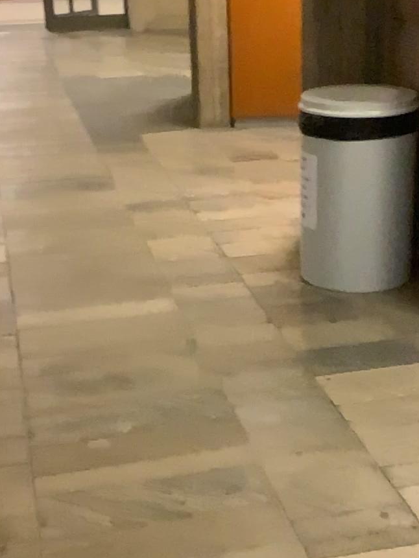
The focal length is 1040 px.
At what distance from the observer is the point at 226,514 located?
261 centimetres

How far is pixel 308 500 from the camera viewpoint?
8.71 ft

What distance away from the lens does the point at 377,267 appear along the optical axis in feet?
12.9

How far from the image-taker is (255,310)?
3824 mm

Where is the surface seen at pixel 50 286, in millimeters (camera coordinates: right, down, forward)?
(-623, 29, 4104)

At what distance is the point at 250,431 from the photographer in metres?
3.00

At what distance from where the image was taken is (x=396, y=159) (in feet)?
12.6

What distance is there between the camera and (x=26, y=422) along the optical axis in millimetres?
3089

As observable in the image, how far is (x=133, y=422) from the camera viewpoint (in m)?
3.08

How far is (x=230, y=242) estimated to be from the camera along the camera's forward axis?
4504 millimetres
